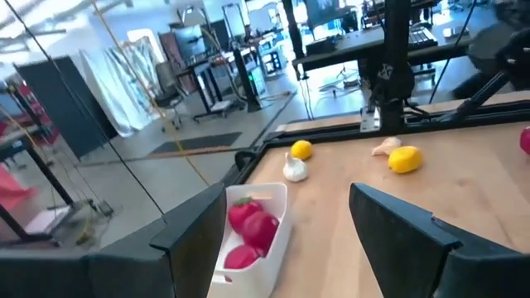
So in this shot, is the garlic bulb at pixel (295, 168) right or left of the yellow lemon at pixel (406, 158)? left
Which way in the image, up or down, should the robot move the yellow lemon to put it at the white basket at pixel (251, 285)? down
in this photo, which way does the red fruit at pixel (245, 207) have to slide to end up at the yellow lemon: right or left? right
Which horizontal direction in the frame leads the yellow lemon to the white basket at pixel (251, 285)? left
The red fruit at pixel (245, 207) doesn't move. Which direction in the frame, up or down, does the yellow lemon have to travel to reach it? down
relative to the camera, is the white basket at pixel (251, 285) farther or closer than the garlic bulb? closer
For moving the garlic bulb to the white basket at pixel (251, 285), state the direction in the image: up or down. down
Does the garlic bulb come in narrower than 0.87 in? True or false? false
